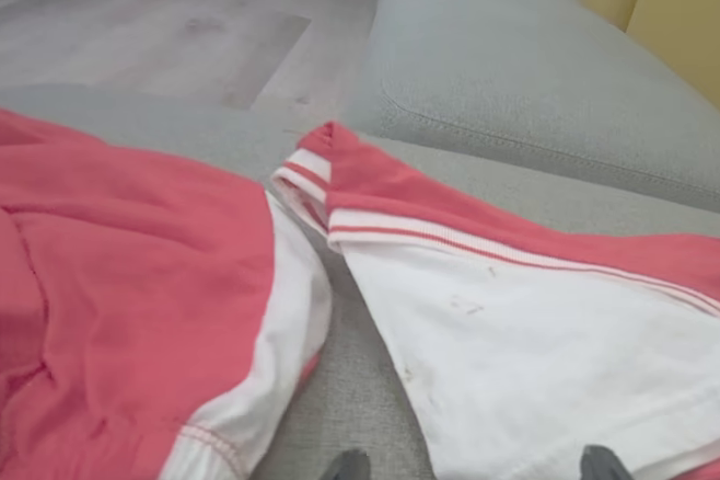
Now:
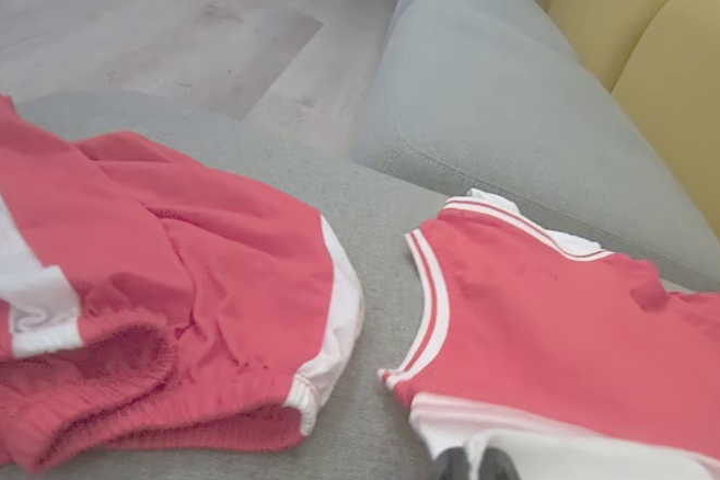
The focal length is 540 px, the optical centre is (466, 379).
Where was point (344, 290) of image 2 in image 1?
[289, 274]
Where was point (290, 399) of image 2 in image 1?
[167, 474]
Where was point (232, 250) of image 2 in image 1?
[115, 242]
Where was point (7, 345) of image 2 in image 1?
out of view
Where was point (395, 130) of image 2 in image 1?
[383, 95]
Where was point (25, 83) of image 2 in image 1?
hidden
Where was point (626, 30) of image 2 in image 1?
out of view
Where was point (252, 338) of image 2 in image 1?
[131, 373]
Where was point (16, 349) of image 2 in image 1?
out of view
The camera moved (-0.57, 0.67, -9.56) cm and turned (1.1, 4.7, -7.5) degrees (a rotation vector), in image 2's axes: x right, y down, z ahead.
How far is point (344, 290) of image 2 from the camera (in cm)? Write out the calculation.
Match in image 1: (289, 274)
Lens distortion: small
Corrected for the turn = (289, 274) rotated by (-1.1, -4.7, 7.5) degrees = (255, 256)
Shift in x = 255 − 344 = -89 px
Pixels from centre = 255 − 466 = -211 px
Depth = (focal length × move right − pixels from centre × move ahead) ÷ shift = (540 × (-0.57) − (-211) × (-9.56)) ÷ (-89) = (-307.8 − 2017.16) ÷ (-89) = -2324.96 ÷ (-89) = 26.1 cm
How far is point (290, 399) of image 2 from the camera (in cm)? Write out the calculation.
Match in image 1: (167, 474)
Lens distortion: small
Corrected for the turn = (167, 474) rotated by (-1.1, -4.7, 7.5) degrees = (94, 445)
Shift in x = 94 − 290 = -196 px
Pixels from centre = 94 − 466 = -372 px
Depth = (focal length × move right − pixels from centre × move ahead) ÷ shift = (540 × (-0.57) − (-372) × (-9.56)) ÷ (-196) = (-307.8 − 3556.32) ÷ (-196) = -3864.12 ÷ (-196) = 19.7 cm
